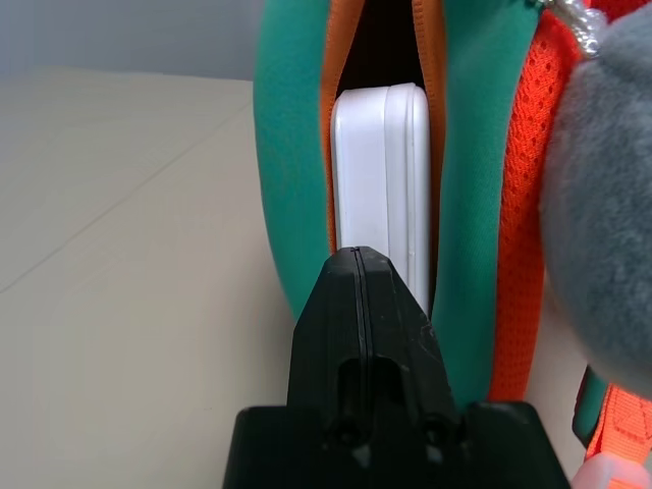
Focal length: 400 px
i need the depth for the case near (x=381, y=172)
(Unit: m) Leave out the unit. 0.122
I'm wondering how far the case near (x=381, y=172) is from the point at (x=472, y=201). (Unit: m) Leave out the unit. 0.029
Which is the more distant of the point at (x=579, y=180) and the point at (x=472, y=201)? point at (x=472, y=201)
